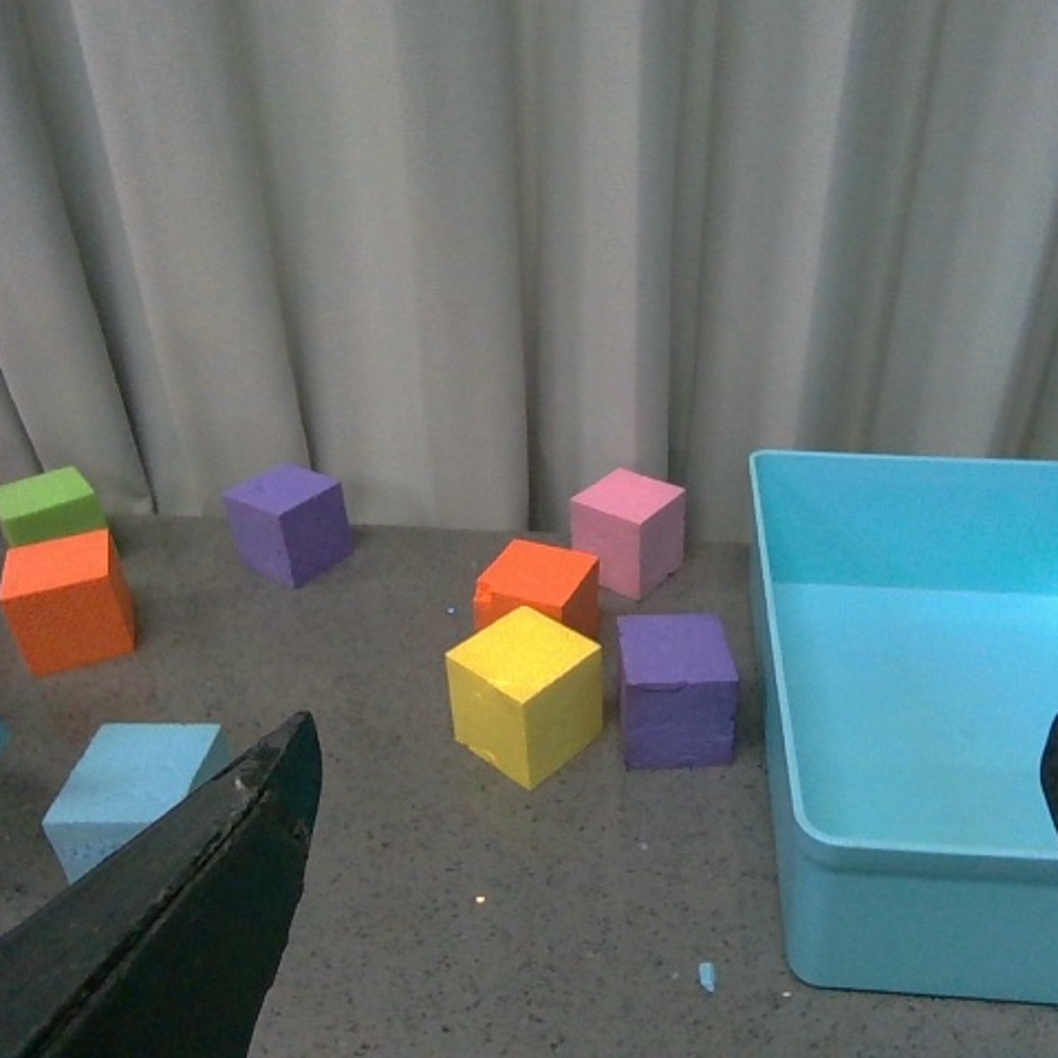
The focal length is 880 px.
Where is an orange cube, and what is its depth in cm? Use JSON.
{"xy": [65, 594], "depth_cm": 53.2}
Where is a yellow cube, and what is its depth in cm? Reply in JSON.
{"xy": [525, 677], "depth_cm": 44.6}
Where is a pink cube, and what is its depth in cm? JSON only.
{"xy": [627, 519], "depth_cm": 59.7}
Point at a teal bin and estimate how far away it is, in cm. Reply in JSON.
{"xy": [946, 605], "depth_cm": 61.2}
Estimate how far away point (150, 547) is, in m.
0.681
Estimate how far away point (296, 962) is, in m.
0.380
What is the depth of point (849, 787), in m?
0.464
